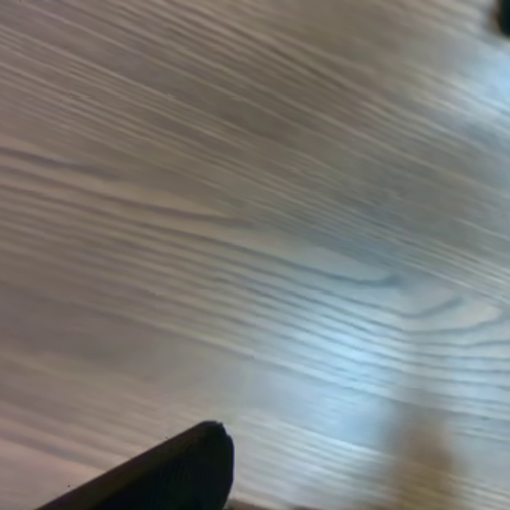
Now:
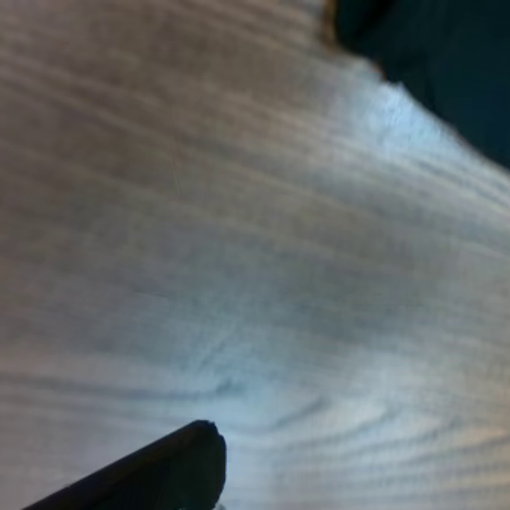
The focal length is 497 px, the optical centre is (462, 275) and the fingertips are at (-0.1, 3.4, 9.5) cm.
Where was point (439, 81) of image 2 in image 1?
out of view
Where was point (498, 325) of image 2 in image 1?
out of view
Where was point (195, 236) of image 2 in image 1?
[386, 166]
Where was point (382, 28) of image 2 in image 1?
out of view
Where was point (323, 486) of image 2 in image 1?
[448, 367]
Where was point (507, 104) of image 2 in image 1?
out of view
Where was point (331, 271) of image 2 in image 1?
[475, 199]
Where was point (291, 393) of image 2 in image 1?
[436, 291]
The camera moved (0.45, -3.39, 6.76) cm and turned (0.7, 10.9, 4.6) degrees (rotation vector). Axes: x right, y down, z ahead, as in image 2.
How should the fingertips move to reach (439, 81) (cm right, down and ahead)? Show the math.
In image 1: out of view, so can't triangulate
Depth by eye ~ 17.6 cm
Right of the camera = (x - centre x) * depth / focal length = (439 - 462) * 17.6 / 497 = -0.8 cm
Down from the camera = (y - centre y) * depth / focal length = (81 - 275) * 17.6 / 497 = -6.9 cm
Offset = (right, down, depth) - fingertips = (-0.8, -6.9, 17.6) - (-0.1, 3.4, 9.5) = (-0.7, -10.3, 8.1) cm
Between the fingers? no
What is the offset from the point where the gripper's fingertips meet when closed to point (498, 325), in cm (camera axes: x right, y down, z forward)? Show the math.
In image 1: out of view, so can't triangulate
Depth by eye ~ 21.8 cm
Right of the camera = (x - centre x) * depth / focal length = (498 - 462) * 21.8 / 497 = 1.6 cm
Down from the camera = (y - centre y) * depth / focal length = (325 - 275) * 21.8 / 497 = 2.2 cm
Offset = (right, down, depth) - fingertips = (1.6, 2.2, 21.8) - (-0.1, 3.4, 9.5) = (1.7, -1.2, 12.3) cm
Between the fingers? no
